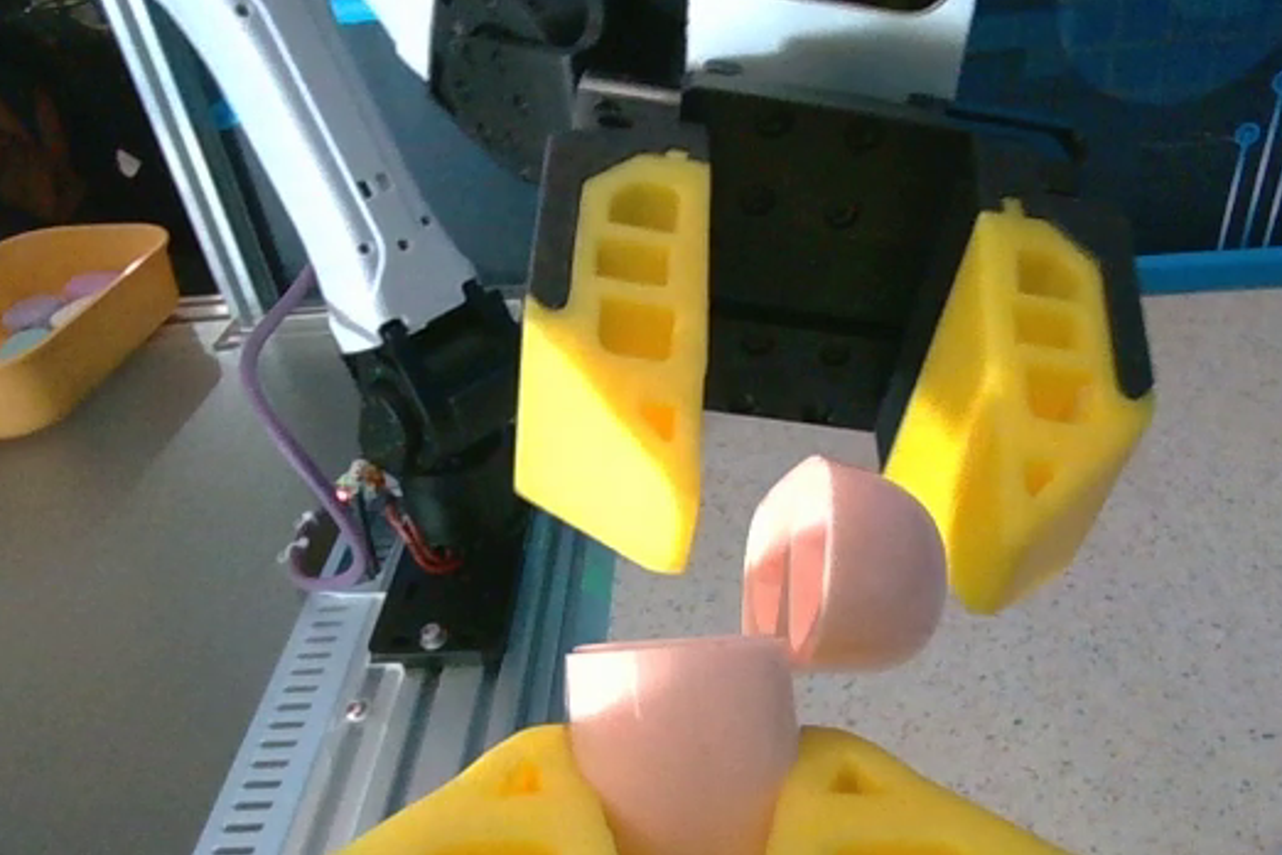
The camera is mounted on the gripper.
Q: If one arm comes in from the left edge of the photo and another from the right, which arm is farther from the raised lid, left or right? Answer in JSON.
A: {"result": "left"}
Q: If someone blew on the raised lid from the side facing away from the middle of the photo, which way would it drift in the image, right or left? Answer in JSON.
A: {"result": "left"}
